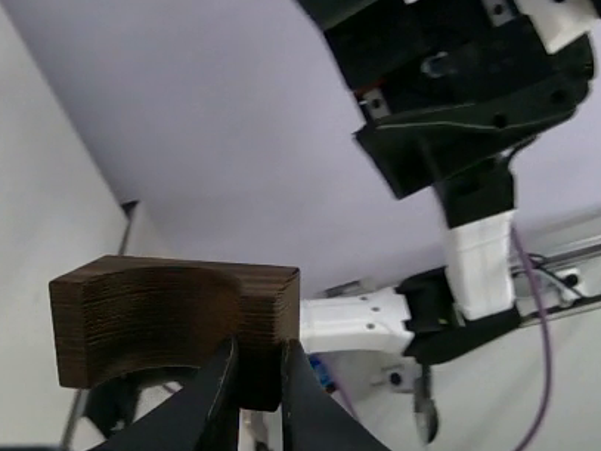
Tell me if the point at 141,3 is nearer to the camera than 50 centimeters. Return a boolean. False
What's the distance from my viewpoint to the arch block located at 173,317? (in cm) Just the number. 17
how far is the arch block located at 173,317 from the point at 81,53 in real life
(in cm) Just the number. 66
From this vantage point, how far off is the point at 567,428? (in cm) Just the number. 126
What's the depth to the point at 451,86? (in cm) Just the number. 33
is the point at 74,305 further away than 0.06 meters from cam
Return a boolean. True
